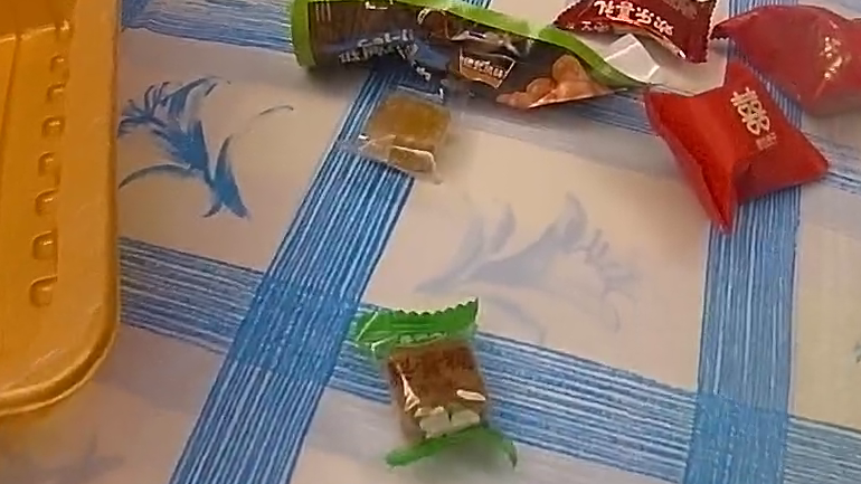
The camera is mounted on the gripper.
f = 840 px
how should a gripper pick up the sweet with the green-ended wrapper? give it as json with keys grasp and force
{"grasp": "close on opposite sides of the brown middle part, not the thin wrapper ends", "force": "gentle"}
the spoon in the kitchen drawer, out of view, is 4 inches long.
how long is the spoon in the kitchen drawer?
the spoon in the drawer is 4 inches long.
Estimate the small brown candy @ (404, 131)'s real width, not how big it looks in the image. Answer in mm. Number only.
23
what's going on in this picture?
some wrapped sweets and snack packets are lying on a blue and white patterned tablecloth, with part of a plastic container at the left edge.
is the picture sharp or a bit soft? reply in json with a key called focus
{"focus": "a bit soft"}
